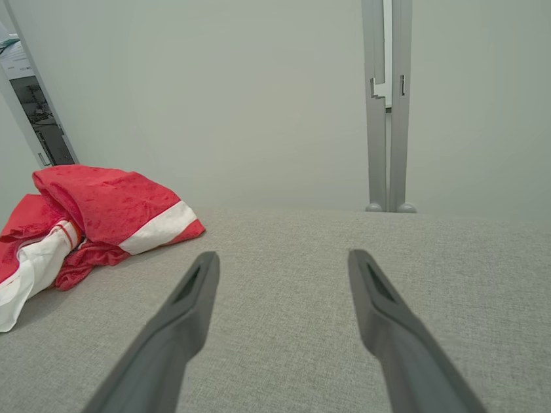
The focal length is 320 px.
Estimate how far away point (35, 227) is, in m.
0.39
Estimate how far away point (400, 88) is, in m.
0.60
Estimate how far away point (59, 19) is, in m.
0.84
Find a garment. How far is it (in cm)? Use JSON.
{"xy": [101, 213], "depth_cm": 38.9}
